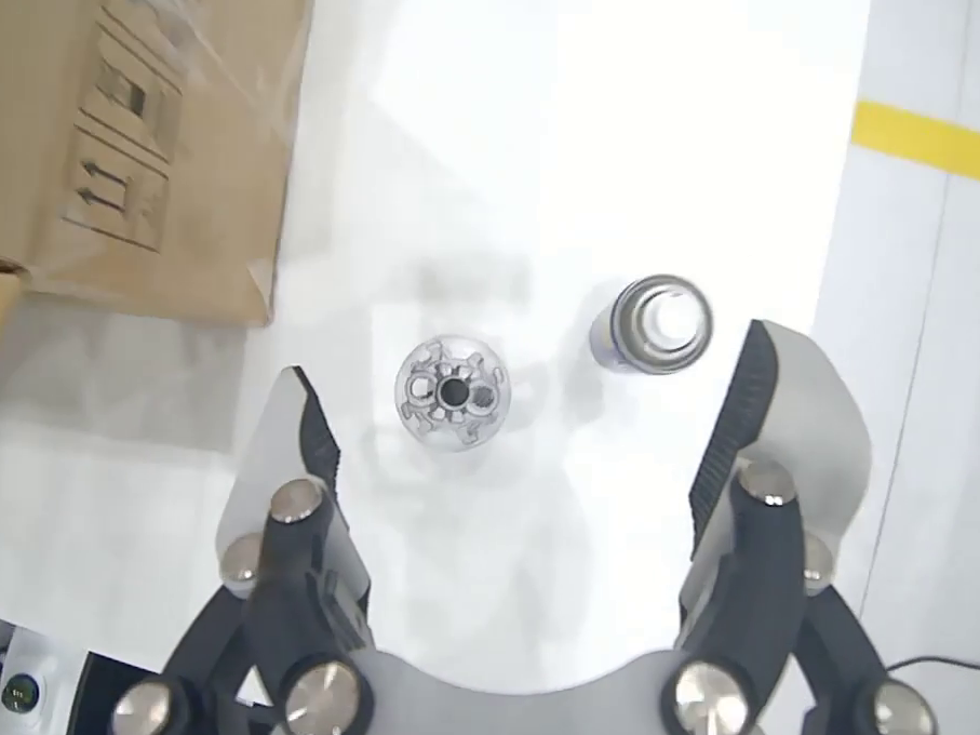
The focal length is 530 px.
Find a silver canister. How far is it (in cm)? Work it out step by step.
Location: (652, 322)
Edge pixels: (650, 276), (650, 375)
Apparent span = 375 − 276 = 99 px
Physical span ≈ 4.4 cm
Depth = focal length × physical span / apparent span = 530 × 4.4 / 99 = 23.6 cm
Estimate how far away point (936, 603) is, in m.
0.908
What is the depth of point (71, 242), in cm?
17.5
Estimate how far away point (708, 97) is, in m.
0.333
